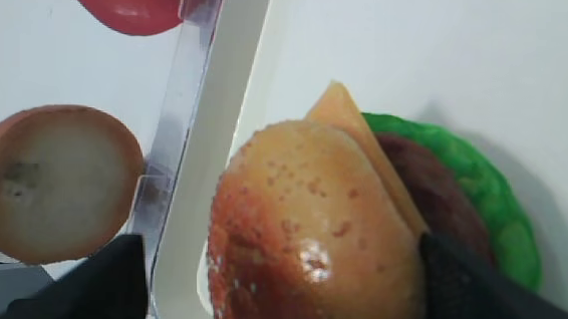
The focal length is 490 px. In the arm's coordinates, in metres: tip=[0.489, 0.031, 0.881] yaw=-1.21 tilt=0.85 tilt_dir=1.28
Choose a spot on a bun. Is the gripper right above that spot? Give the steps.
Bun: at (52, 177)
Where the gripper would land: (280, 264)
Gap right in the image ≈ -0.192 m
Gap up in the image ≈ 0.031 m
Image right, in the arm's axes = (cos(yaw), sin(yaw)) = (cos(-1.21), sin(-1.21)) = (0.353, -0.936)
Image up, in the arm's axes = (-sin(yaw), cos(yaw)) = (0.936, 0.353)
Move = gap right × image right + gap up × image up = -0.192 × (0.353, -0.936) + 0.031 × (0.936, 0.353) = (-0.039, 0.191) m
Target = tip + move = (0.489, 0.031) + (-0.039, 0.191) = (0.450, 0.222) m
Distance to move = √((-0.039)² + 0.191²) = 0.195 m
Lined up (within 0.02 m)? 0.195 ≥ 0.02, so no
